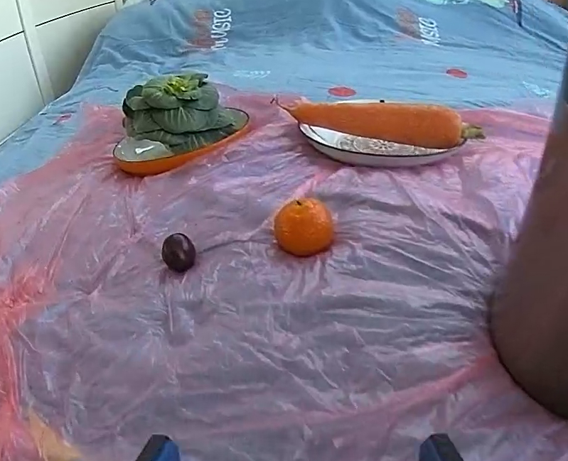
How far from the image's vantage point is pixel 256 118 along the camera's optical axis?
0.528 metres

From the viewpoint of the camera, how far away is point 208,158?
453 mm

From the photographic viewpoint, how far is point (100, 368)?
256 millimetres

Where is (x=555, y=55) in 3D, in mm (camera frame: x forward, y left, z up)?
(952, -706, 517)

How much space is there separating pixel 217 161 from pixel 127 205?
3.98 inches

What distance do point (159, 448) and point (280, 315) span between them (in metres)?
0.177

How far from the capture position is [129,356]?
0.261 m

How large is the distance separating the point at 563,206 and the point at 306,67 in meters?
0.668

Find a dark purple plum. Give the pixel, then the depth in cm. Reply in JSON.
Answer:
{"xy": [178, 252], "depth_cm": 32.3}

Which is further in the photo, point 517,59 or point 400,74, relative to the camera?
point 517,59

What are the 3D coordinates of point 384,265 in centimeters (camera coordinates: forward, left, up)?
(29.8, -7.0, -2.3)

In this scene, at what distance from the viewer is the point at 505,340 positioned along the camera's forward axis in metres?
0.235

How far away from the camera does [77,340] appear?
277 millimetres

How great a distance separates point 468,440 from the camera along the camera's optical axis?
0.185 metres

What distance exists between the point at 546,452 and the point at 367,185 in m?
0.265

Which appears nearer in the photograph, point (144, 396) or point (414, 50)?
point (144, 396)

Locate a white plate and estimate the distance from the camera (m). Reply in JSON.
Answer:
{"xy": [347, 153], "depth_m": 0.426}

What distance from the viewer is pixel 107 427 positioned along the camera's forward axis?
0.219m

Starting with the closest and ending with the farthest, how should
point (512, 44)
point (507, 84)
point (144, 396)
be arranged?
point (144, 396)
point (507, 84)
point (512, 44)

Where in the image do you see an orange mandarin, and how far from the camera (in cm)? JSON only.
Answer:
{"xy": [303, 227], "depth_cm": 31.8}
